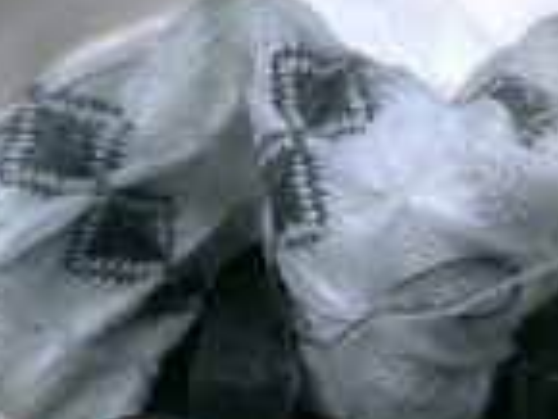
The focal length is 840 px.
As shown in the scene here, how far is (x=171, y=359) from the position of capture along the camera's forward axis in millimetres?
92

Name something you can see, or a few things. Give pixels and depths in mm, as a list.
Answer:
- cloth [386, 201]: 73 mm

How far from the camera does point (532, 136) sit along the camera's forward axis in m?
0.08

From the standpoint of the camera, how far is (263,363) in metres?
0.07

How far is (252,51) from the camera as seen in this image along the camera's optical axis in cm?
8.2

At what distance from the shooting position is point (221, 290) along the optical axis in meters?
0.09

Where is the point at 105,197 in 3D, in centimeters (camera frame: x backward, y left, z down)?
(-8.2, 1.7, -0.1)

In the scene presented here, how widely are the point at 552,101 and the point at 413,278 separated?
0.074ft

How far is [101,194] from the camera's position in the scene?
8.1 cm

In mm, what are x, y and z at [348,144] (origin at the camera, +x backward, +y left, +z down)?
(-77, -6, -6)

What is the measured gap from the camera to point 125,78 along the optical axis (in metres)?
0.08

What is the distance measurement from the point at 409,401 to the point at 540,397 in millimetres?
12

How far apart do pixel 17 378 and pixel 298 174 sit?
3.6cm

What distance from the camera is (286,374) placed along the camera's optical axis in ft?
0.25

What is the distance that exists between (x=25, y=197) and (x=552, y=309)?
0.174ft
